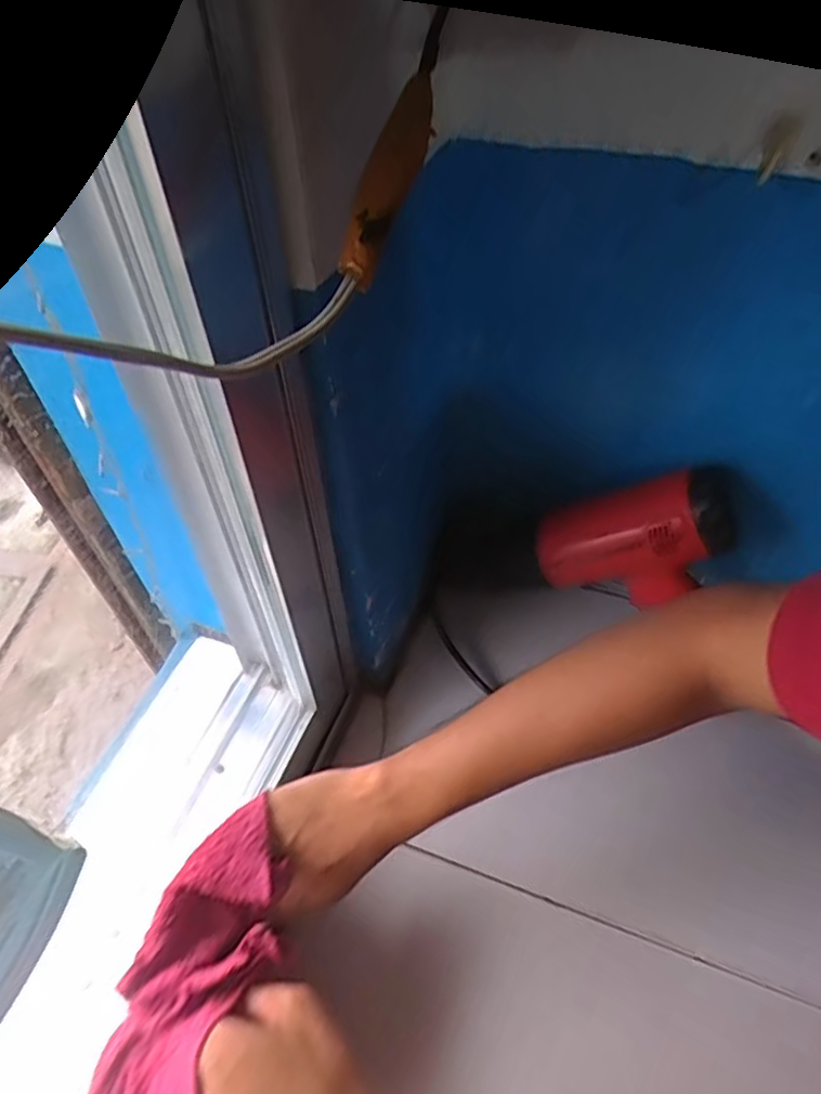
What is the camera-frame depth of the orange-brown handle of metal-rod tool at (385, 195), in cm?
28.3
